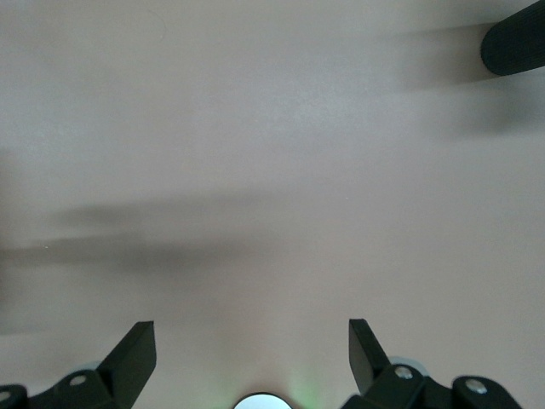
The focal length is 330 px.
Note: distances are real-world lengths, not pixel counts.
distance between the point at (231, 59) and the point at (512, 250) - 0.675 m
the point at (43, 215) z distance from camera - 0.649 m
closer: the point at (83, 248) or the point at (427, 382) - The point at (427, 382)
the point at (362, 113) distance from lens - 0.617 m
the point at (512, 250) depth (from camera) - 0.672 m
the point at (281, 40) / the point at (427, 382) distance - 0.604 m
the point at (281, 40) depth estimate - 0.591 m
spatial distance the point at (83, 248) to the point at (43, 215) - 0.099 m
